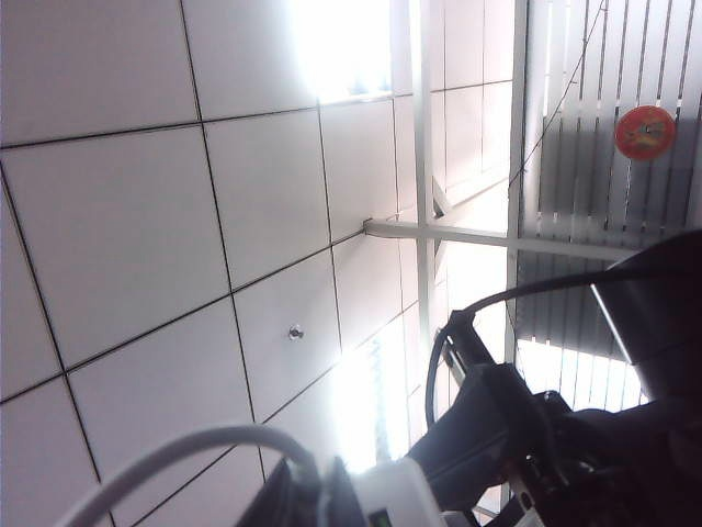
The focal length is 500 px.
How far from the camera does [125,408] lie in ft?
4.704

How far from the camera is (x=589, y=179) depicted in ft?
5.572

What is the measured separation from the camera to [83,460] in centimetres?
135.8

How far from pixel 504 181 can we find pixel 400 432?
1484 mm

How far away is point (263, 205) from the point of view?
5.717 ft

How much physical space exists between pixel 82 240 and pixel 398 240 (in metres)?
1.497

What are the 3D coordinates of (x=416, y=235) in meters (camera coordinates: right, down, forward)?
(0.236, -0.125, 2.112)

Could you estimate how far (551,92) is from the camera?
1686mm

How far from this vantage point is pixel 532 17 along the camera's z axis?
5.397 ft

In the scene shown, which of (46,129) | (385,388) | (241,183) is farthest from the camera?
(385,388)

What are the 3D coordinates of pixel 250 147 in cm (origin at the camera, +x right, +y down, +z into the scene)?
(-36.7, -39.0, 166.2)

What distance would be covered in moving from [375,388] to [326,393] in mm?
389

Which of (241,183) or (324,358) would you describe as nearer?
(241,183)

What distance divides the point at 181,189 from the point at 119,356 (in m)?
0.506

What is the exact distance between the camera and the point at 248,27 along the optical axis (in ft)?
5.215

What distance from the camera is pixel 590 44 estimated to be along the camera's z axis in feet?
5.151

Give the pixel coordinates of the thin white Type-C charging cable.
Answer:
(188, 452)

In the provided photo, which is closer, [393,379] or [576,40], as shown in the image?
[576,40]
